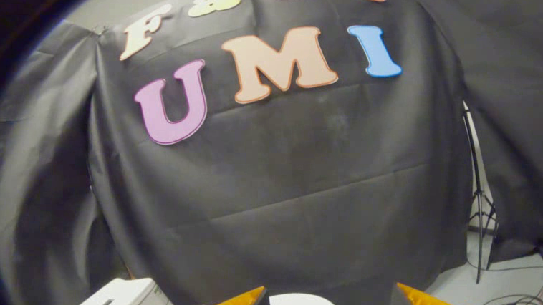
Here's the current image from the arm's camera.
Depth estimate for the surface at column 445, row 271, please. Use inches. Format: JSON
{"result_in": 28.9}
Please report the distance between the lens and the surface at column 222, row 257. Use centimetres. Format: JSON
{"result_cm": 76.4}
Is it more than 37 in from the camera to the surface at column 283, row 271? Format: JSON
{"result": false}
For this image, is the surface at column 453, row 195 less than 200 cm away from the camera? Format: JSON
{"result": true}
